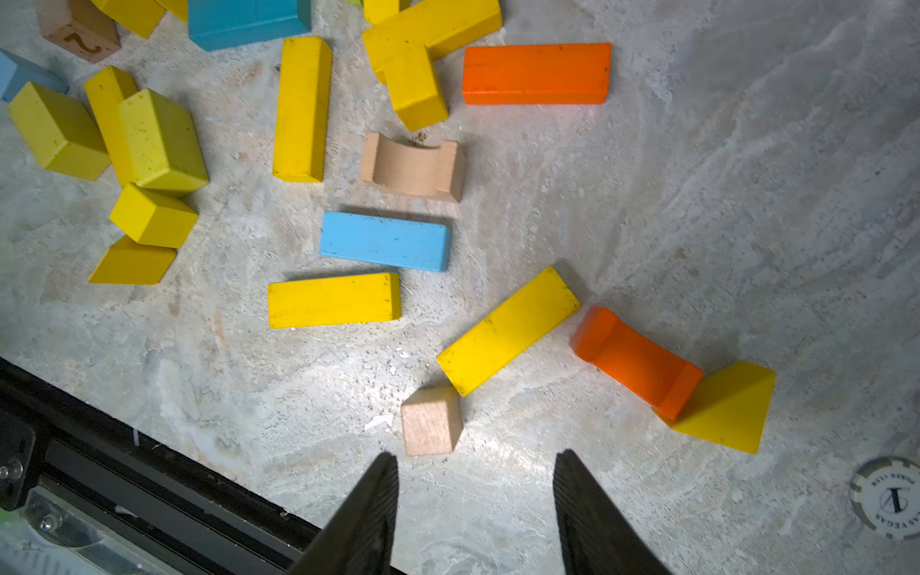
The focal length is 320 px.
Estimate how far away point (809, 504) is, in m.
0.187
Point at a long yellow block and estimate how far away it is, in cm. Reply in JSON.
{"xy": [534, 310], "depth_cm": 19.8}
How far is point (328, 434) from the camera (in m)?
0.231
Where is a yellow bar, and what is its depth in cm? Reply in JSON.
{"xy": [298, 128], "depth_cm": 22.3}
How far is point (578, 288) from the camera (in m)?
0.208
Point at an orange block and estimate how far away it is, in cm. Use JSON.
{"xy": [662, 378], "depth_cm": 17.7}
